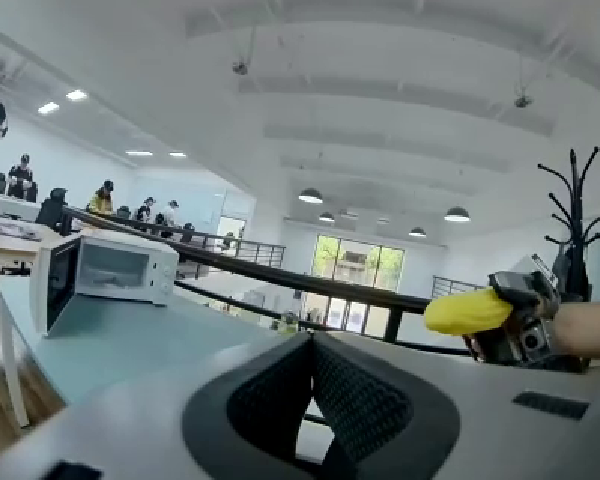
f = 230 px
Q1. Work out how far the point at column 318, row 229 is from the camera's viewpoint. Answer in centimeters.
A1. 652

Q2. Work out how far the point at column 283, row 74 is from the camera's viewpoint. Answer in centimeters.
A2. 303

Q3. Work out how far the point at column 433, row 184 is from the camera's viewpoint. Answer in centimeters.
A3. 493

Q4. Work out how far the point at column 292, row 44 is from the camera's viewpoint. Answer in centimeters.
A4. 241

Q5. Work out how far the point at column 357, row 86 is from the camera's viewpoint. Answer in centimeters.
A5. 304

